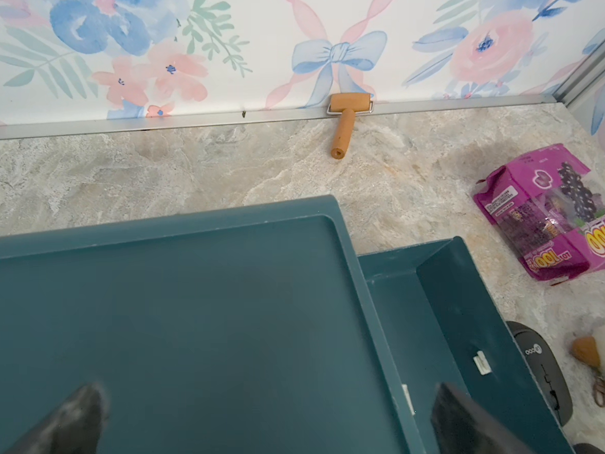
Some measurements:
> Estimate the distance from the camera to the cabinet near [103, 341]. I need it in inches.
5 inches.
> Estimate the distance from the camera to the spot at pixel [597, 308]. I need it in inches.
19 inches.
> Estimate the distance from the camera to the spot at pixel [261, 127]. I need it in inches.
19 inches.
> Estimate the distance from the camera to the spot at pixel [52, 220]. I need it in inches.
14 inches.
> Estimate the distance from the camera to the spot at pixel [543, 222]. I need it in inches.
18 inches.
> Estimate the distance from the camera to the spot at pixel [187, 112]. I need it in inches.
19 inches.
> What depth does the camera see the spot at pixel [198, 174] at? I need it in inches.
17 inches.
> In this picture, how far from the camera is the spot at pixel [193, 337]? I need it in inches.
6 inches.
